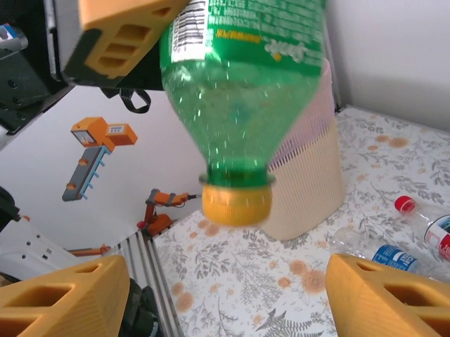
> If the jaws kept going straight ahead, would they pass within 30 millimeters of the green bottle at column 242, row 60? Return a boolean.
False
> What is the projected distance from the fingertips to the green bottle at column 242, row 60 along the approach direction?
1.7 centimeters
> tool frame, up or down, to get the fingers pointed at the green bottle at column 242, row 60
Up
